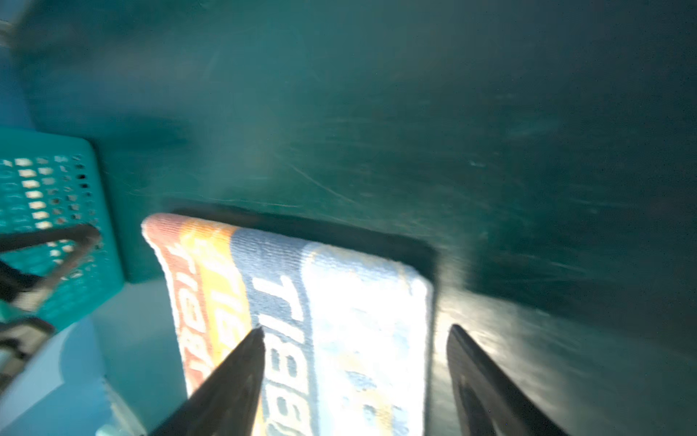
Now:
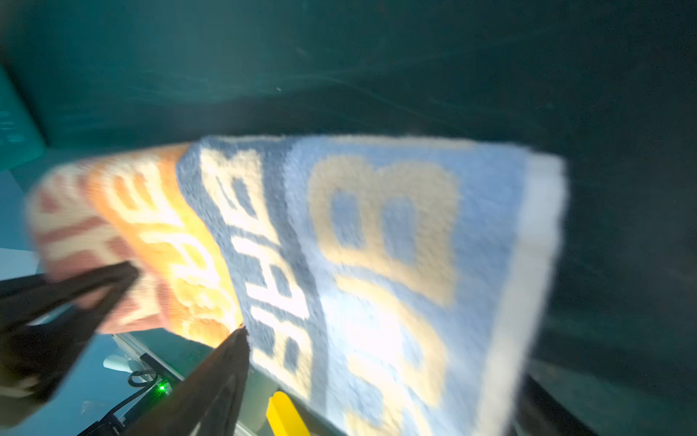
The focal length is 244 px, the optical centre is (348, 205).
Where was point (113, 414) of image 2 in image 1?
out of view
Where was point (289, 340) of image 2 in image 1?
out of view
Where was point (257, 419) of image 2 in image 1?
out of view
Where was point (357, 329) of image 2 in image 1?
out of view
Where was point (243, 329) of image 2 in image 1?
on the gripper
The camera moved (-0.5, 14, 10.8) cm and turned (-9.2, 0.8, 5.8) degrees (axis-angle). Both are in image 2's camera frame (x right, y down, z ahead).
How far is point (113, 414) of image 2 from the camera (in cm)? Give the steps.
In image 1: out of view, so can't triangulate
Depth by eye ≈ 38.4 cm
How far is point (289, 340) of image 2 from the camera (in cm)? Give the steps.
In image 1: out of view, so can't triangulate
Depth by eye ≈ 12.1 cm
